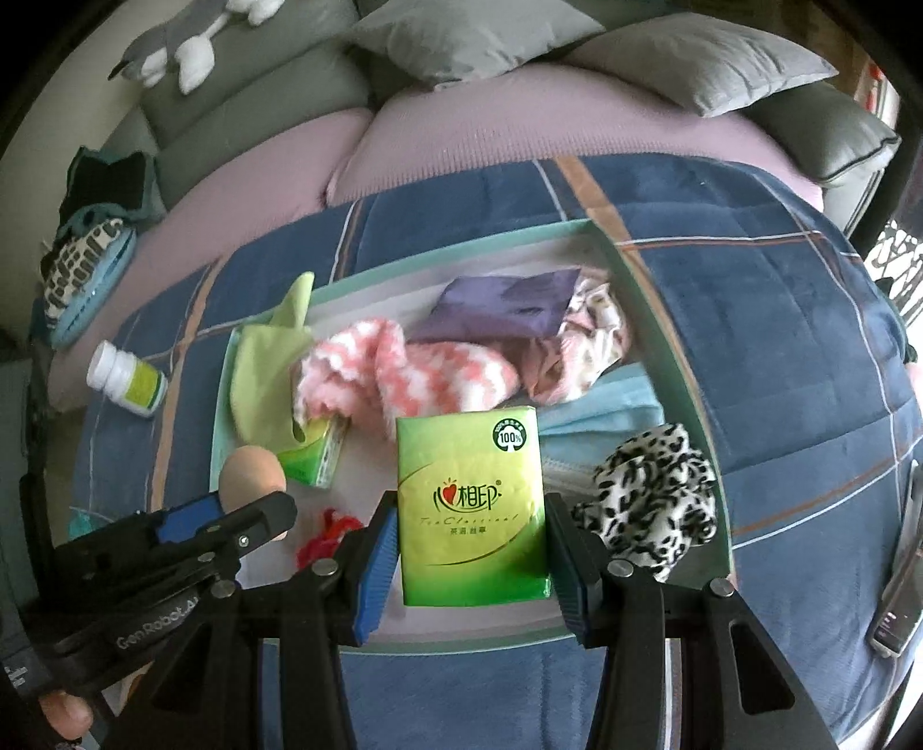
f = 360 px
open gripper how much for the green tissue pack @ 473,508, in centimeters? 4.4 cm, roughly.
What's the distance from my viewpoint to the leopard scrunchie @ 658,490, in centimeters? Looks like 12.2 cm.
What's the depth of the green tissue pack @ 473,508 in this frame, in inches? Its depth is about 4.0 in.
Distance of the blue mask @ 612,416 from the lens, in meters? 0.161 m.
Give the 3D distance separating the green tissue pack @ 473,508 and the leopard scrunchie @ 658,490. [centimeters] Best guess: 7.6 cm.
